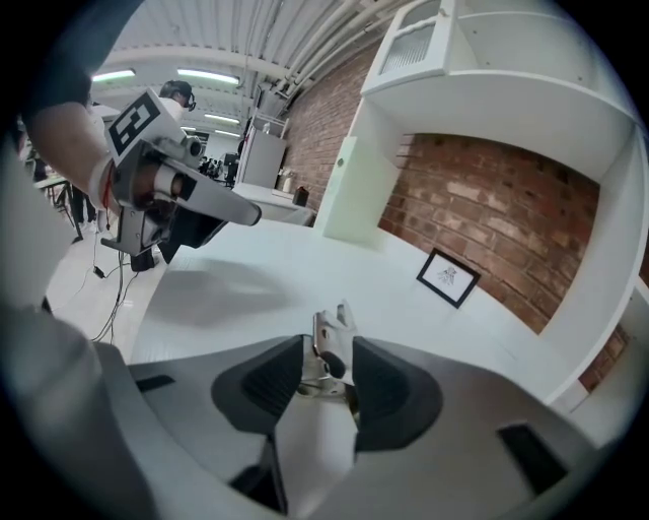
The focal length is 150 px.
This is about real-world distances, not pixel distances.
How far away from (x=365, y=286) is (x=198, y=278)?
0.902 ft

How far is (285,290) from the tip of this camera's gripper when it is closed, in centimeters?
11.3

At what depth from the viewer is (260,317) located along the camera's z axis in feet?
0.502

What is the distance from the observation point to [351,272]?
0.324m

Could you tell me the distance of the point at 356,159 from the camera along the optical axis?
1.327 feet

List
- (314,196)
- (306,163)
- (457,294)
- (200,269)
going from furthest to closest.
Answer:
(306,163) > (314,196) > (457,294) > (200,269)

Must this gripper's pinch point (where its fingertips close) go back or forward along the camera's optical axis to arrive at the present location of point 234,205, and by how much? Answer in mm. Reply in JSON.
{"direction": "forward", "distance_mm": 20}

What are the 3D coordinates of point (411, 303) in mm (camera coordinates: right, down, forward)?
(176, 91, 288)

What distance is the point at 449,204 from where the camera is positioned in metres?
0.430

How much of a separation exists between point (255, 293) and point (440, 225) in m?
0.591

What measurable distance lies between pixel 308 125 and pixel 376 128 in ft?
5.314

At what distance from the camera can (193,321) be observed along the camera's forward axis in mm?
114

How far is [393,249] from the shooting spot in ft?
1.752

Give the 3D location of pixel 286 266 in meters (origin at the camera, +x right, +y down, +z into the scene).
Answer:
(-0.070, 0.012, 0.262)

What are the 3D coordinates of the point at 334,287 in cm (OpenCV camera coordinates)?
(1.3, 4.7, 25.2)

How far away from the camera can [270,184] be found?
213.6cm

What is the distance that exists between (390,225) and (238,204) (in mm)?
636

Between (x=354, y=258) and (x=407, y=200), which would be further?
(x=407, y=200)

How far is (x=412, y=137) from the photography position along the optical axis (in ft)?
1.724

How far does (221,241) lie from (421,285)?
514mm

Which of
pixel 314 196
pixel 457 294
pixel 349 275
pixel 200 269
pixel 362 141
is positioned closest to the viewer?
pixel 200 269

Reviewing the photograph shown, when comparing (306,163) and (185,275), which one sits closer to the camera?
(185,275)

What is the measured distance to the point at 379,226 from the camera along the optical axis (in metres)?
0.687

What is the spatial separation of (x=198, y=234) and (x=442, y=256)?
1.738 feet

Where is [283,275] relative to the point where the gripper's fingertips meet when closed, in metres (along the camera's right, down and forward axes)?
(-0.062, -0.027, 0.130)

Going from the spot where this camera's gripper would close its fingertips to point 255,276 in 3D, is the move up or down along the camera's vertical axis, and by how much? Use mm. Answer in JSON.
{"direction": "up", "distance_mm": 28}

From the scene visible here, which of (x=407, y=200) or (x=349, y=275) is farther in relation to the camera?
(x=407, y=200)
